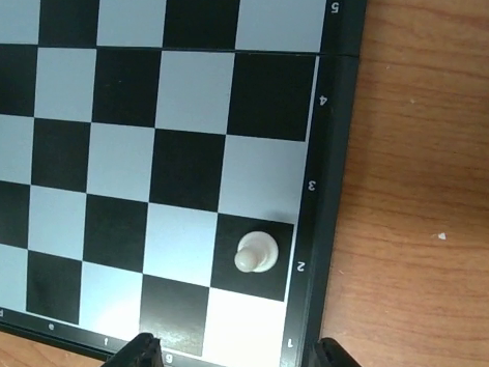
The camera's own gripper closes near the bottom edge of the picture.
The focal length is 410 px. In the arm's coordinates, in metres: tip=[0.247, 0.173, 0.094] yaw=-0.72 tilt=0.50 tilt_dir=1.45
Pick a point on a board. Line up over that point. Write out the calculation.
Board: pixel (108, 123)
Spot straight below the gripper: (291, 284)
Error right in the picture ≈ -0.080 m
Error up in the picture ≈ 0.067 m
Picture right, in the arm's axes = (cos(yaw), sin(yaw)) = (cos(-0.72), sin(-0.72)) = (0.752, -0.659)
Picture up, in the arm's axes = (-sin(yaw), cos(yaw)) = (0.659, 0.752)
Move = error right · picture right + error up · picture up = -0.080 · (0.752, -0.659) + 0.067 · (0.659, 0.752) = (-0.016, 0.103) m
New position = tip + move = (0.247, 0.173) + (-0.016, 0.103) = (0.231, 0.276) m
Distance to move = √((-0.016)² + 0.103²) = 0.104 m
Lined up before the move (within 0.02 m)? 0.104 ≥ 0.02, so no
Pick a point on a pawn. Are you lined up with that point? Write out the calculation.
Pawn: pixel (258, 248)
Spot straight below the gripper: (291, 284)
Error right in the picture ≈ -0.011 m
Error up in the picture ≈ 0.016 m
Picture right, in the arm's axes = (cos(yaw), sin(yaw)) = (cos(-0.72), sin(-0.72)) = (0.752, -0.659)
Picture up, in the arm's axes = (-sin(yaw), cos(yaw)) = (0.659, 0.752)
Move = error right · picture right + error up · picture up = -0.011 · (0.752, -0.659) + 0.016 · (0.659, 0.752) = (0.002, 0.019) m
New position = tip + move = (0.247, 0.173) + (0.002, 0.019) = (0.249, 0.192) m
Distance to move = √(0.002² + 0.019²) = 0.019 m
Lined up (within 0.02 m)? 0.019 < 0.02, so yes
